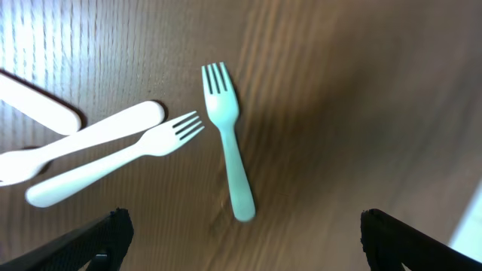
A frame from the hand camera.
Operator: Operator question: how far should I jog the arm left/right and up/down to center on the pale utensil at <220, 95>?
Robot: Left: 0.7 inches, then up: 0.4 inches.
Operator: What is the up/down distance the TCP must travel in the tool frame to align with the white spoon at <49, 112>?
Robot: Up: 0.2 inches.
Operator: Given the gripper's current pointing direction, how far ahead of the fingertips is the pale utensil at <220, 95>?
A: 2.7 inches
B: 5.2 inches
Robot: B
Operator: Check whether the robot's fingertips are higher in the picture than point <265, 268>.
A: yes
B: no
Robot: A
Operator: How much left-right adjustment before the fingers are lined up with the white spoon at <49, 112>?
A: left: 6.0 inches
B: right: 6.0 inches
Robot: A
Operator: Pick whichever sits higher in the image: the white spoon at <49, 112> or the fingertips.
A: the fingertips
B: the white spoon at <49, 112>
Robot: B
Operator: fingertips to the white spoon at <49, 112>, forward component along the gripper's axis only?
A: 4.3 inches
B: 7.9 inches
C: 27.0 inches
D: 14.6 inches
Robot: A
